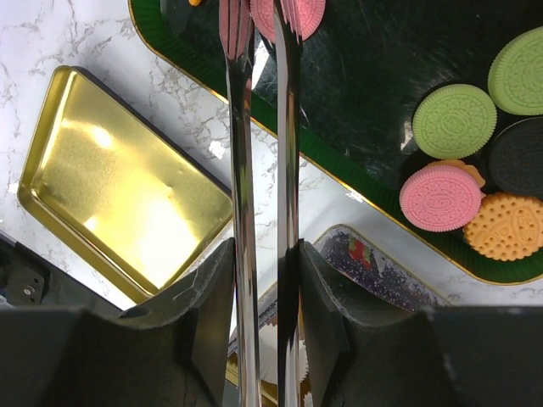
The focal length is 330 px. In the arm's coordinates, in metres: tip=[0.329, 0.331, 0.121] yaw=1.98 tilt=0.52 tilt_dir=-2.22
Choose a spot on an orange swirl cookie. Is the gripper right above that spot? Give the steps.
Orange swirl cookie: at (504, 232)
Where the gripper would land: (265, 250)
Offset right in the image ≈ 0.131 m
Offset up in the image ≈ -0.022 m, ignoring height (the point only appears above the landing spot because of the viewpoint)
Image right, in the arm's axes = (cos(yaw), sin(yaw)) = (cos(1.98), sin(1.98)) = (-0.398, 0.917)
Image up, in the arm's axes = (-sin(yaw), cos(yaw)) = (-0.917, -0.398)
Move = offset right × image right + offset up × image up = 0.131 × (-0.398, 0.917) + (-0.022) × (-0.917, -0.398) = (-0.032, 0.129) m
Target = tip + move = (0.329, 0.331) + (-0.032, 0.129) = (0.297, 0.460) m
Length of the move = √((-0.032)² + 0.129²) = 0.133 m
Lined up (within 0.02 m)? 0.133 ≥ 0.02, so no
